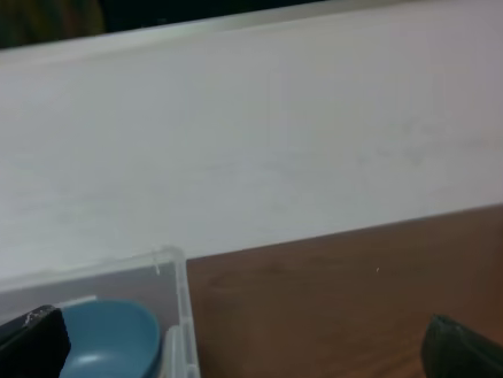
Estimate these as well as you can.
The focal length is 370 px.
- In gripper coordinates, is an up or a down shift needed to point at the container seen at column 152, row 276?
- down
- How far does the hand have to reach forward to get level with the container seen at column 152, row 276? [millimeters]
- 263 millimeters
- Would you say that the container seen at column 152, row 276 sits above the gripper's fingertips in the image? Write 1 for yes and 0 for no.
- 1
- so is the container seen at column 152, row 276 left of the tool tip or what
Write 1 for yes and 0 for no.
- 1
